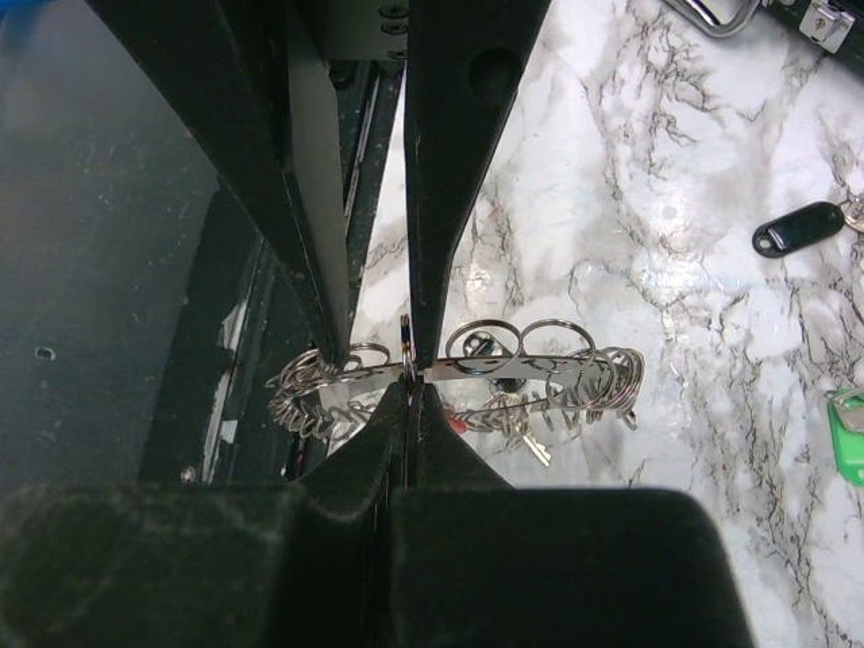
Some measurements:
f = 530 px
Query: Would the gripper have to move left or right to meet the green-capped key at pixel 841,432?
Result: Right
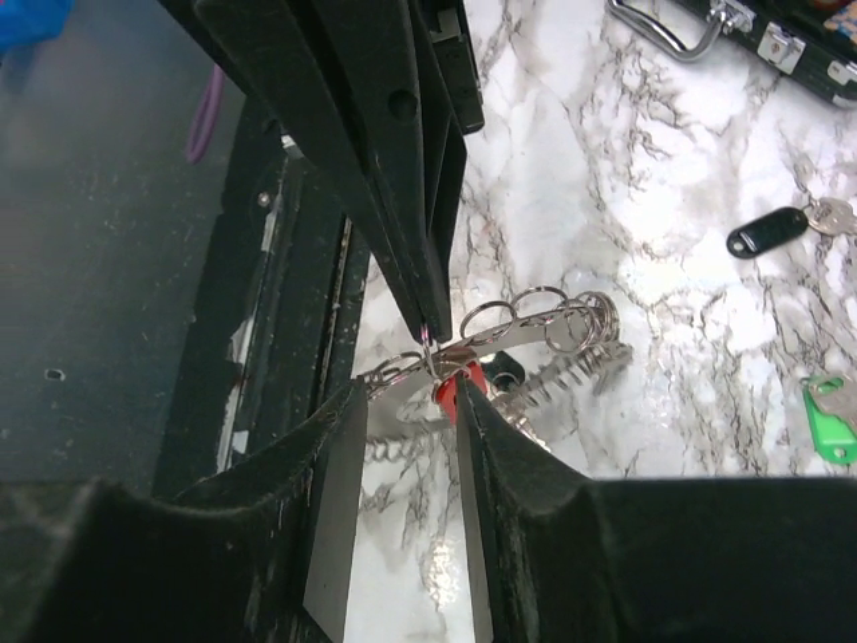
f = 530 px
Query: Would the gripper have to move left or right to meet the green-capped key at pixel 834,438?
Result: Right
